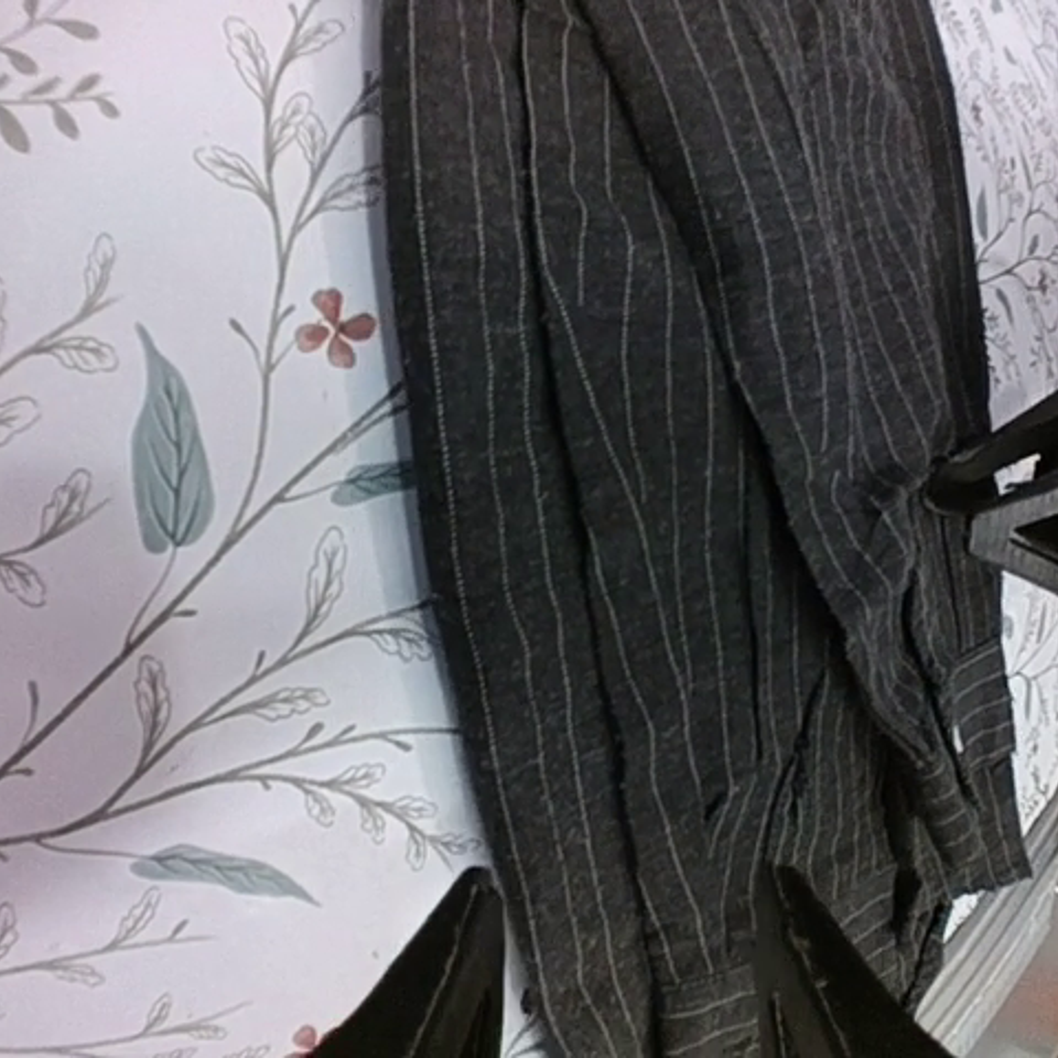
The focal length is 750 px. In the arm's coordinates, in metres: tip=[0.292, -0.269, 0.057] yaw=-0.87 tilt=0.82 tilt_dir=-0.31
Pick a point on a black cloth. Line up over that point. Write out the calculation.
Black cloth: pixel (682, 243)
Going straight down, the gripper lands at: (434, 779)
Error right in the picture: about 0.056 m
Error up in the picture: about 0.110 m
Picture right, in the arm's axes = (cos(yaw), sin(yaw)) = (cos(-0.87), sin(-0.87)) = (0.645, -0.764)
Picture up, in the arm's axes = (-sin(yaw), cos(yaw)) = (0.764, 0.645)
Move = error right * picture right + error up * picture up = 0.056 * (0.645, -0.764) + 0.110 * (0.764, 0.645) = (0.120, 0.028) m
Goal = tip + move = (0.292, -0.269) + (0.120, 0.028) = (0.412, -0.241) m
Length of the move = sqrt(0.120^2 + 0.028^2) = 0.123 m
Lined up before the move (within 0.02 m)? 0.123 >= 0.02, so no
